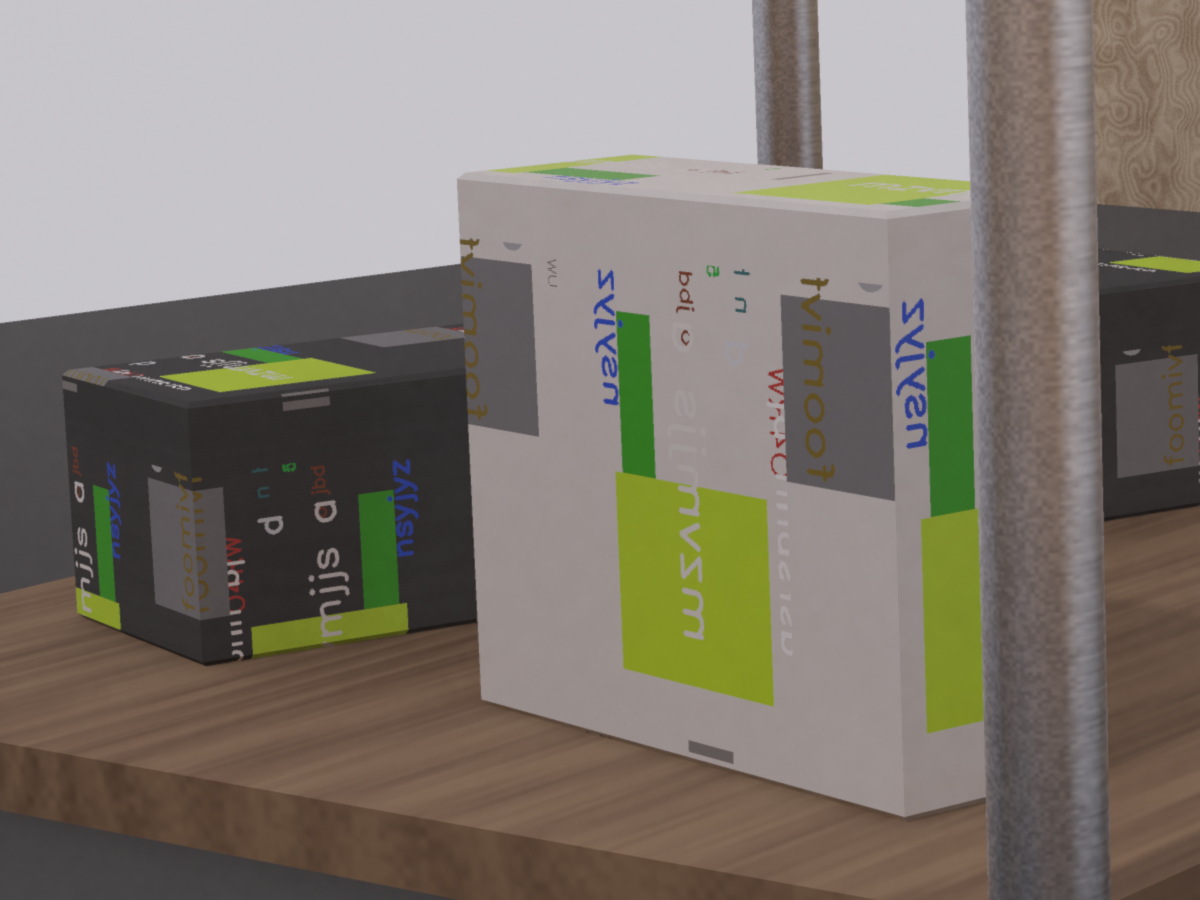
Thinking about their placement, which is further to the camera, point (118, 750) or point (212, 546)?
point (212, 546)

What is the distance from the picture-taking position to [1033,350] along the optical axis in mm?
387

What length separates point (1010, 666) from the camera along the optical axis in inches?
15.51

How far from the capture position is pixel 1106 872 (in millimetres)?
400

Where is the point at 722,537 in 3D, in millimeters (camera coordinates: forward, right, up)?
(468, 15, -11)

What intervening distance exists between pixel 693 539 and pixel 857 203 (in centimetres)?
5.1

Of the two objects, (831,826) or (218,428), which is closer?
(831,826)

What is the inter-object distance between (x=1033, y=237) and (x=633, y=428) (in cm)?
10.4

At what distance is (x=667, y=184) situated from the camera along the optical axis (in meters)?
0.477

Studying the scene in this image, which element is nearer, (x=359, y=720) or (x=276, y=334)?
(x=359, y=720)

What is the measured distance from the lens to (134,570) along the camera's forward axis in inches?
22.11

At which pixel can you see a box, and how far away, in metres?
(731, 467), 0.465 metres

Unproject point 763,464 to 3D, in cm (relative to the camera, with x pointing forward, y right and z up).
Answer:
(46.0, 1.9, -0.2)

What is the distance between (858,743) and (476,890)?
4.8 centimetres

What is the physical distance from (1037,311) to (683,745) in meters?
0.111

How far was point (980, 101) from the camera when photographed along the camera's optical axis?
38.6 centimetres

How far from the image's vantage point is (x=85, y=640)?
56.6cm

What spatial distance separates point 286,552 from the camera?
54.9 cm
